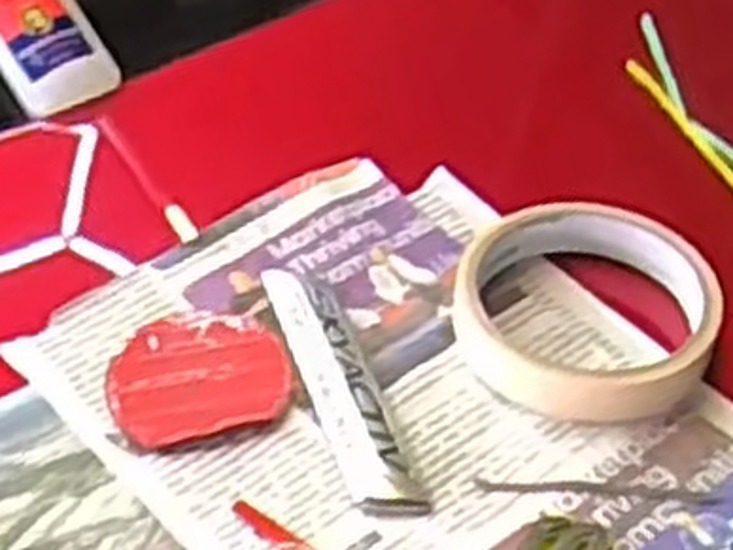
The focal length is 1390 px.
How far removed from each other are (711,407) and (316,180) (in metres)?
0.17

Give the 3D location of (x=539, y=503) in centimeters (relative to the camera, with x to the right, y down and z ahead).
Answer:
(5.2, 6.9, 41.9)

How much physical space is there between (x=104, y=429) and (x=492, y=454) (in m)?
0.12

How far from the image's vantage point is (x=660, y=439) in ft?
1.45

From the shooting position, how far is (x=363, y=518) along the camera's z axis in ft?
1.37

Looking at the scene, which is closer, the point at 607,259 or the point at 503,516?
the point at 503,516

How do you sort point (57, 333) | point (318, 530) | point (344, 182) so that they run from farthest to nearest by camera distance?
point (344, 182), point (57, 333), point (318, 530)

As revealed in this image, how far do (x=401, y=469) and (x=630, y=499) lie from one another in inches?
2.79

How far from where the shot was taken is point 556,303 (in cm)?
48.7

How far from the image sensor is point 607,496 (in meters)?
0.42

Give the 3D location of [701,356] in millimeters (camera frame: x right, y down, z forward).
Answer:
(111, 27, 454)

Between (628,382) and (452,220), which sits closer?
(628,382)

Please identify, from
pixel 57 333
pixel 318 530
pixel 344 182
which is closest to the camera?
pixel 318 530

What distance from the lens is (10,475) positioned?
0.43m

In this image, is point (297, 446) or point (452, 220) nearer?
point (297, 446)

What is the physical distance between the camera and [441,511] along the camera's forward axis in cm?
42.1

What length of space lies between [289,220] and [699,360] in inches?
6.24

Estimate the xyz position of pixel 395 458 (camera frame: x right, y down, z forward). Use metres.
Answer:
(0.009, 0.057, 0.434)

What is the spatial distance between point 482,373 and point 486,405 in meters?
0.01

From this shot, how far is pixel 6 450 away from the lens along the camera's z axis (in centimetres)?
43.8

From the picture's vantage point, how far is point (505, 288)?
493 mm

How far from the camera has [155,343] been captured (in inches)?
18.44

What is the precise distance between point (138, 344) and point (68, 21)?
164 millimetres
